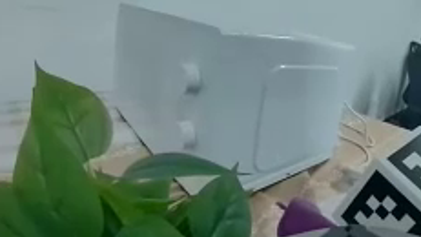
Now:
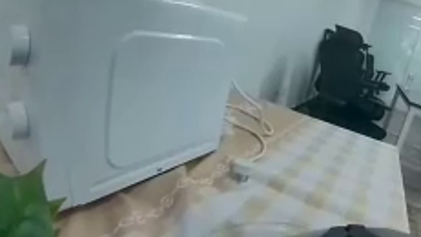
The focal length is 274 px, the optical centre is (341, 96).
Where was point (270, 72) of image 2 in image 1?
[360, 87]
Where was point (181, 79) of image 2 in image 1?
[309, 100]
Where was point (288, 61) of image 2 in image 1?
[376, 75]
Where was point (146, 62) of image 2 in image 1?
[286, 89]
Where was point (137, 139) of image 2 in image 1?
[276, 149]
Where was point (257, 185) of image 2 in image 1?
hidden
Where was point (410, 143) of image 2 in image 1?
out of view
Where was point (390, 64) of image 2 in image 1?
out of view
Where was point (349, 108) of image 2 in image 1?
out of view
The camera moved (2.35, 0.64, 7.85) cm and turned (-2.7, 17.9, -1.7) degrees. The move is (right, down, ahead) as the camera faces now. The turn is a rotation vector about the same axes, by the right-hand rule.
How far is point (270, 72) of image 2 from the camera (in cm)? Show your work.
In image 1: (360, 87)
Lens distortion: small
Corrected for the turn = (360, 87) rotated by (2.7, -17.9, 1.7) degrees = (273, 73)
Shift in x = 273 - 270 = 3 px, too small to triangulate
Depth ≈ 239.3 cm
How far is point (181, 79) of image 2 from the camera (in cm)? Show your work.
In image 1: (309, 100)
Lens distortion: too large to triangulate
Depth ≈ 33.3 cm
